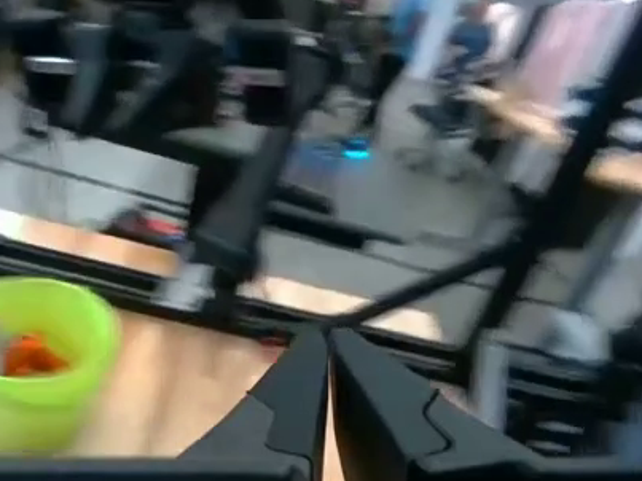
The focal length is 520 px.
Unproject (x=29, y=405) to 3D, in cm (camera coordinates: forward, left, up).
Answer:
(40.0, 24.0, -13.5)

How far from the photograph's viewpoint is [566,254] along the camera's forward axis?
3795 mm

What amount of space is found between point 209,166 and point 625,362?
745 millimetres

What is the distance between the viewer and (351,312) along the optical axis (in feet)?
2.354

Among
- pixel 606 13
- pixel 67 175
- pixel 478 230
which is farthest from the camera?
pixel 478 230

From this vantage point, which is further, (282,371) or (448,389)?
(448,389)

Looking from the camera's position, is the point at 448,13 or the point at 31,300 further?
the point at 448,13

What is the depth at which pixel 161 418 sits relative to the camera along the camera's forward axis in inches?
21.26

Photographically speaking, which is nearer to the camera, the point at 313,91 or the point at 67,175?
the point at 313,91

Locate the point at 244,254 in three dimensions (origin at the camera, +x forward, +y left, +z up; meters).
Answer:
(0.637, 0.096, -0.017)

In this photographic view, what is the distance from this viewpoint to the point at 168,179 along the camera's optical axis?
10.551 feet

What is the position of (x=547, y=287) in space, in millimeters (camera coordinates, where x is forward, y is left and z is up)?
(3672, -1553, -328)

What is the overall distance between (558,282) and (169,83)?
3.962m

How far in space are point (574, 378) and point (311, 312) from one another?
0.428 metres

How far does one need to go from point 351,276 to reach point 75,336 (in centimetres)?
238.4

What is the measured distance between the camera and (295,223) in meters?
1.011

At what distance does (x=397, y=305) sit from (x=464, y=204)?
159.61 inches

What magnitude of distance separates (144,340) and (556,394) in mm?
601

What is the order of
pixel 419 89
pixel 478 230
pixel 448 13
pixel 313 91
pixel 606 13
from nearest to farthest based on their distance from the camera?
pixel 313 91 → pixel 606 13 → pixel 478 230 → pixel 448 13 → pixel 419 89

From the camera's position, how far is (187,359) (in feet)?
2.079

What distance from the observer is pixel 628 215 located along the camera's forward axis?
2328 millimetres

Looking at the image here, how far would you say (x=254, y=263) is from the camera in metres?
0.656

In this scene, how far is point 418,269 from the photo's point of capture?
3.187 metres
